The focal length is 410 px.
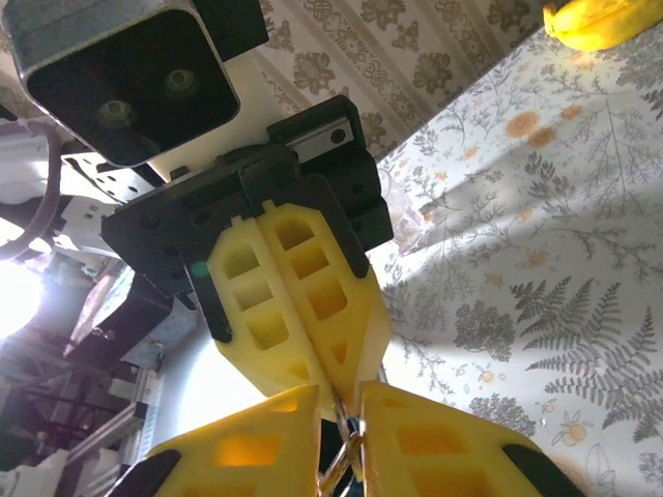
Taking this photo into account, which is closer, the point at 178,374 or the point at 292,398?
the point at 292,398

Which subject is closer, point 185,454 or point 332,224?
point 185,454

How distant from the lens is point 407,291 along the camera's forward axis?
48.0 centimetres

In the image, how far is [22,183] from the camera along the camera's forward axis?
0.319m

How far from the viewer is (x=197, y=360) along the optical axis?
74.2cm

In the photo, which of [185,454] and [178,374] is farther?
[178,374]

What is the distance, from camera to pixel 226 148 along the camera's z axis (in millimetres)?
152

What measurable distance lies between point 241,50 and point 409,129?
65.1 cm

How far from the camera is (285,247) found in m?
0.126

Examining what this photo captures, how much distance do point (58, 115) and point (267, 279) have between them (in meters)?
0.066

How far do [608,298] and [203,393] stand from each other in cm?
59.5

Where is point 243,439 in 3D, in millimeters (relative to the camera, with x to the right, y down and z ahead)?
(-16, 34, 71)

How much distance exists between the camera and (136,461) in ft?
2.330

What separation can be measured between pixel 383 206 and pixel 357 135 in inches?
1.27

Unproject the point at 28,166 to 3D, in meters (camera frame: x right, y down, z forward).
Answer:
(-0.224, -0.060, 0.293)

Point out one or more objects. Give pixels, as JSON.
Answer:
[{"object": "key", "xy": [347, 456]}]

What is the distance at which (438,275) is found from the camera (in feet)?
1.507

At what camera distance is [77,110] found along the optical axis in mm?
96
